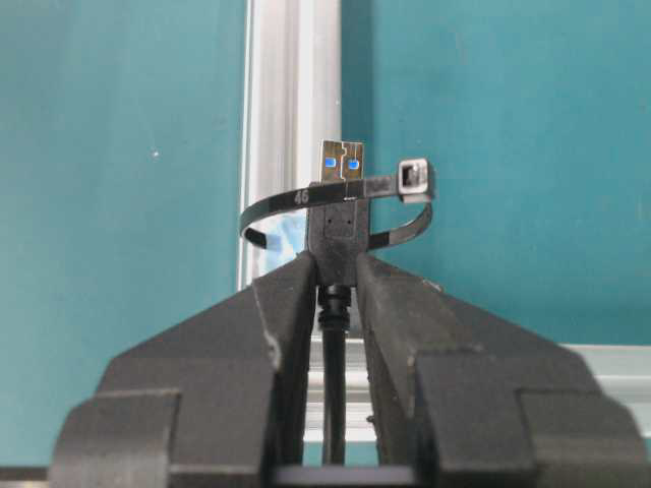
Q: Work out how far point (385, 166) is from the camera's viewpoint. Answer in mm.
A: 252 mm.
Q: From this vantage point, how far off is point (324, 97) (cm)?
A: 22.3 cm.
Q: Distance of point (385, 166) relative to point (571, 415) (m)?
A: 0.189 m.
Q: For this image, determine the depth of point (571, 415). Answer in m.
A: 0.069 m.
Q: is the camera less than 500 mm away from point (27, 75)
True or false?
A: True.
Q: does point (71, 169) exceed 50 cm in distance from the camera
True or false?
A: False.
